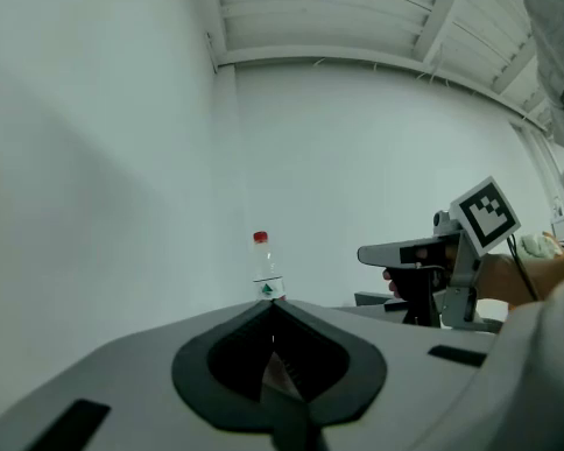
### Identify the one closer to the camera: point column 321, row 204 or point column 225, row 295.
Point column 225, row 295

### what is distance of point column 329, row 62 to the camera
117.5 centimeters

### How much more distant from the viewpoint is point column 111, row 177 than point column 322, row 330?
13.0 centimeters

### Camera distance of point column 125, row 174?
23.8 centimeters

